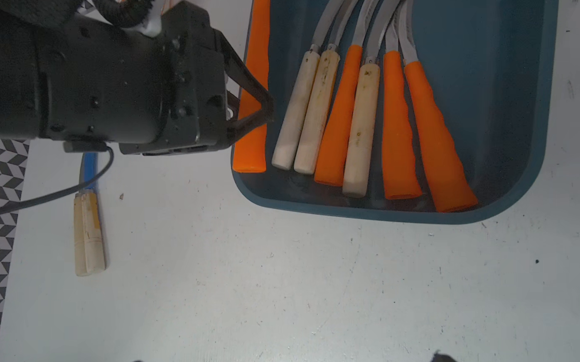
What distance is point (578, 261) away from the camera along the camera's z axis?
9.37 inches

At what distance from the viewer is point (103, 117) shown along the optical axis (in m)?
0.130

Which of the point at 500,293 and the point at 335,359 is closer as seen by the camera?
the point at 500,293

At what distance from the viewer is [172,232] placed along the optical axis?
14.40 inches

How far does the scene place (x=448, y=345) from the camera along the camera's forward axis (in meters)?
0.249

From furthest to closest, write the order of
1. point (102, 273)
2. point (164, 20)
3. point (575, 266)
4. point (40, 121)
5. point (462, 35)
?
point (102, 273) > point (462, 35) > point (575, 266) > point (164, 20) > point (40, 121)

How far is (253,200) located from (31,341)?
20.23 inches

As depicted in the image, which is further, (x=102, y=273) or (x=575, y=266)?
(x=102, y=273)

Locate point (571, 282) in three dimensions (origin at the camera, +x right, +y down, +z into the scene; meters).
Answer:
(0.216, 0.075, 0.236)

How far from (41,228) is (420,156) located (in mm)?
620

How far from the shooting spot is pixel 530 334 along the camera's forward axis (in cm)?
23.4

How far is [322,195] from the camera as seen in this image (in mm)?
303

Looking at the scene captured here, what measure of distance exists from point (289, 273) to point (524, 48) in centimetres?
26.1

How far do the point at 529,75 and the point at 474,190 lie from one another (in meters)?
0.085

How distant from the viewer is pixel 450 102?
287 millimetres

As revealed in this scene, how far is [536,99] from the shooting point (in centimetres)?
20.3

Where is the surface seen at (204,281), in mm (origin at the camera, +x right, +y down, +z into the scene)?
(-109, 120, 335)

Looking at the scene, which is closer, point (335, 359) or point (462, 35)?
point (335, 359)

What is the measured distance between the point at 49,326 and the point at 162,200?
0.305 m

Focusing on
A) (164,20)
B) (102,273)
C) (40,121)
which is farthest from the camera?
(102,273)

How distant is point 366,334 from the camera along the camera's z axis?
271mm

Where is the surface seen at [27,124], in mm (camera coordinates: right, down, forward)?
(-113, -23, 110)

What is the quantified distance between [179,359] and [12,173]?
0.529 meters
